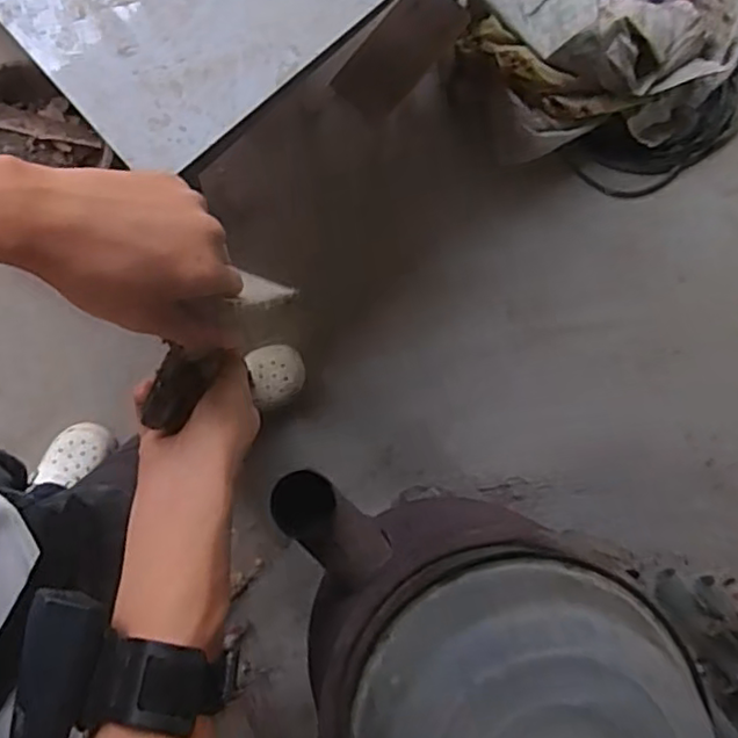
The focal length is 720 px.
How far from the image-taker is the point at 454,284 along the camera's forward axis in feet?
5.261

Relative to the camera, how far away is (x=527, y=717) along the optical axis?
878 mm

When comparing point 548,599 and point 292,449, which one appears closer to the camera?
point 548,599

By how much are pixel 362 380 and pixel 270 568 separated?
42.6cm

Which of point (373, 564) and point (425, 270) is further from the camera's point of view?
point (425, 270)

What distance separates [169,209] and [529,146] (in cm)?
128.9

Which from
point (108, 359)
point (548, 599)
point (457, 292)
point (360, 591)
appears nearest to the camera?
point (548, 599)

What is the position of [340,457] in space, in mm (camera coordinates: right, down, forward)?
(-66, 177, 1547)

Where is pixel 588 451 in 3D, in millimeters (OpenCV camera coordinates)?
(422, 152, 1539)

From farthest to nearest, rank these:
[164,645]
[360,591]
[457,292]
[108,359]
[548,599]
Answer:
[457,292], [108,359], [360,591], [548,599], [164,645]

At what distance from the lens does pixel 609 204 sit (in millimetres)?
1641

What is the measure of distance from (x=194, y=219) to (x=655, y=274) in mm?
1482

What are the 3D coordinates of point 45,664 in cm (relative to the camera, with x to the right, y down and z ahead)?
(-15.5, 13.9, 34.8)

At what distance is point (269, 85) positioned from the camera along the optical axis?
36.01 inches

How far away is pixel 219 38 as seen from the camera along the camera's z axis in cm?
89.7

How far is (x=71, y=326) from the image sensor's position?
1451 mm

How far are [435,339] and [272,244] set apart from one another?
1.357 ft

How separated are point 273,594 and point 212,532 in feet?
3.960

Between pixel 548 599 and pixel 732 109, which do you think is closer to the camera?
pixel 548 599

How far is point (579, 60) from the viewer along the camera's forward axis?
4.646 ft

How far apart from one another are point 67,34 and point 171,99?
16.2 centimetres

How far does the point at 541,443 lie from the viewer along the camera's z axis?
1.544m

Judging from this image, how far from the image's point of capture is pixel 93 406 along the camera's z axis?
1.398 m
